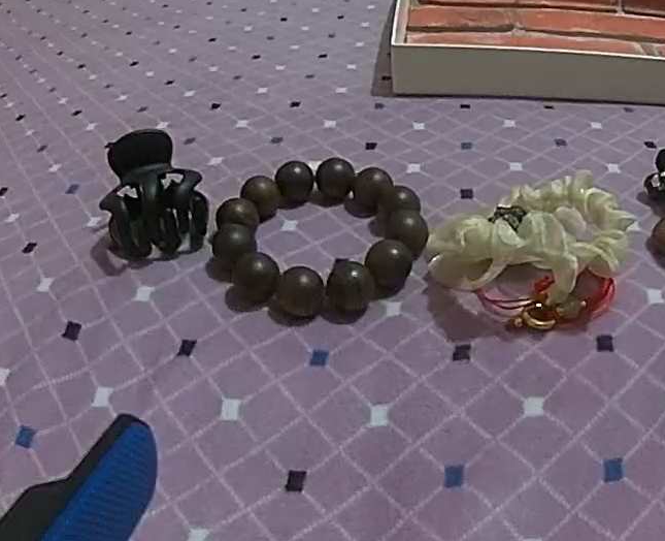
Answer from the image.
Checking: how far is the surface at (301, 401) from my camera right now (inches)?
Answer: About 8.7 in.
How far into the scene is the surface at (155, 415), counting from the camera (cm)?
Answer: About 22.1 cm.
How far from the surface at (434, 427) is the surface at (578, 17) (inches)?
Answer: About 18.4 in.
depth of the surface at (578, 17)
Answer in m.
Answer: About 0.523 m.
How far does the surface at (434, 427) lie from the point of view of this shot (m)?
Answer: About 0.206 m.
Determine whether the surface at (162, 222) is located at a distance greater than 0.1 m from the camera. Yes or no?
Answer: Yes.
